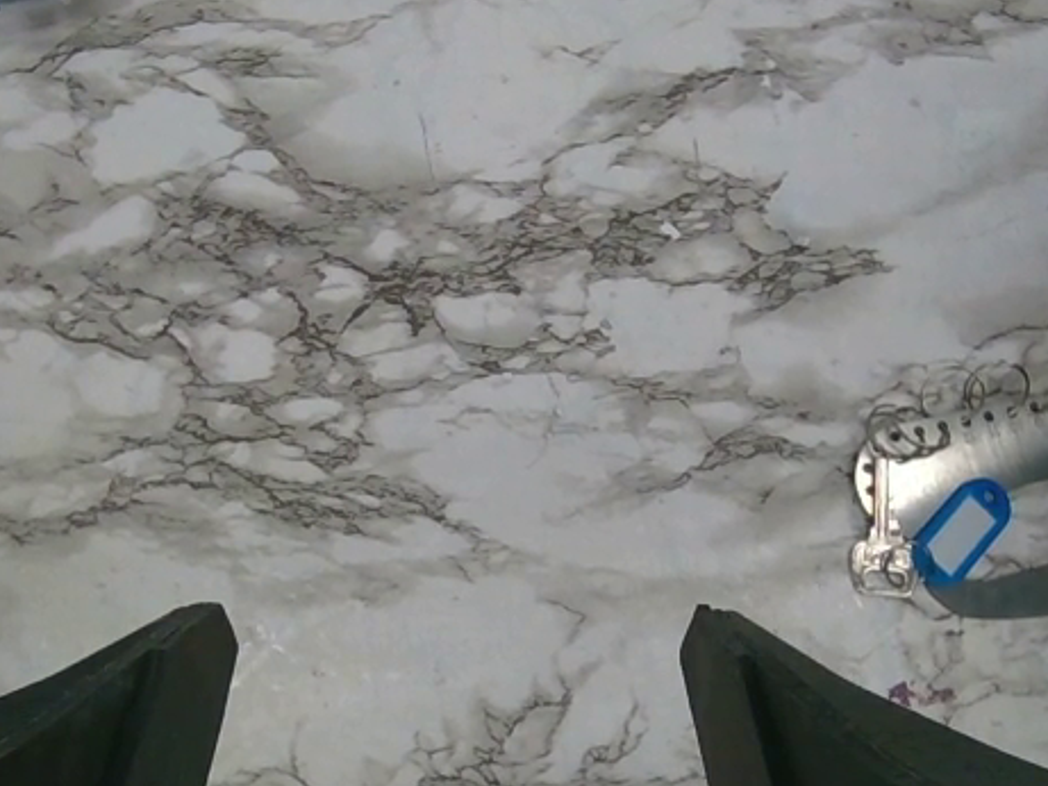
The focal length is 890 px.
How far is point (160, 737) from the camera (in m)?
0.12
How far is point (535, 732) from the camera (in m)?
0.30
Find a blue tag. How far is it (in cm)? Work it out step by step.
Location: (967, 525)
Endpoints: (939, 512), (983, 551)
Size in the image = sqrt((983 - 939)**2 + (551 - 512)**2) = 59 px
Physical size ~ 2.2 cm
Distance from the camera = focal length * physical size / size in the image = 890 * 2.2 / 59 = 33.2 cm
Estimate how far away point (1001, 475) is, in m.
0.34
